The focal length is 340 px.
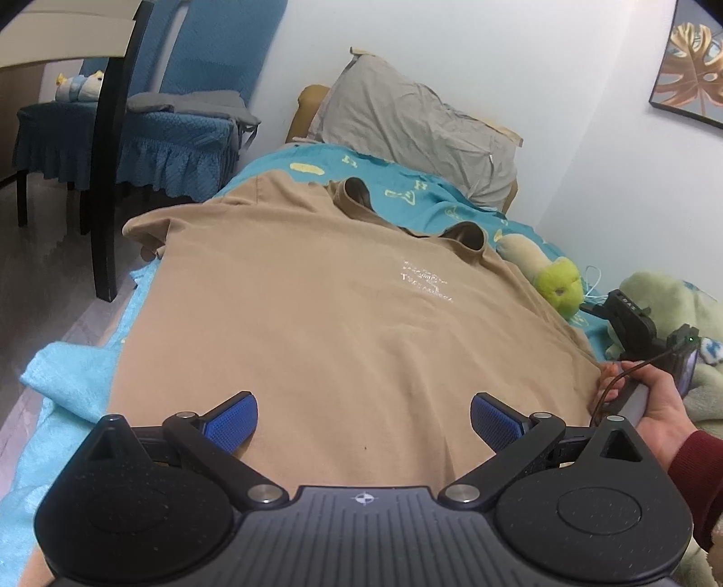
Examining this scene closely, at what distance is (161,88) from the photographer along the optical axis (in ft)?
2.768

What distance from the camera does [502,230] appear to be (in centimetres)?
89.6

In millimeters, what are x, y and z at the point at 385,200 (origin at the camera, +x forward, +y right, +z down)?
(615, 39, -218)

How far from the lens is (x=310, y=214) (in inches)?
13.48

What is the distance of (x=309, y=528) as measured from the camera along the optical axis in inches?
1.94

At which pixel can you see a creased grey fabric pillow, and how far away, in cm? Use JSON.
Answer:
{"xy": [416, 131], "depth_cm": 90.3}

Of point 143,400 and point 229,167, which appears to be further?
point 229,167

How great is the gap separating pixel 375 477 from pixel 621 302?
0.364 meters

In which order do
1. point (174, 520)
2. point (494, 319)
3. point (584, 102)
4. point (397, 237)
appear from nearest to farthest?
point (174, 520) → point (494, 319) → point (397, 237) → point (584, 102)

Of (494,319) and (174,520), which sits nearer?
(174,520)

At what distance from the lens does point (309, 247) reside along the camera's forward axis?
313 millimetres

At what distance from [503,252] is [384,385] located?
0.489m

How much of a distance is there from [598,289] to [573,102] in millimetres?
796

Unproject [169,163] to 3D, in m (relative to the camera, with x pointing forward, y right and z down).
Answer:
(0.732, -0.526, -0.409)

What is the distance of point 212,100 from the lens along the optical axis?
0.855m

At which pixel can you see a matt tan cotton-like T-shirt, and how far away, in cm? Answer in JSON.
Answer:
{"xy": [316, 325], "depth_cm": 23.7}

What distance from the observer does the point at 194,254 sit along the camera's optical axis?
249 millimetres

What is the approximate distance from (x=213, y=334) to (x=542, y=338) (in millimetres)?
351

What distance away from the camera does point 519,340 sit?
0.341 m
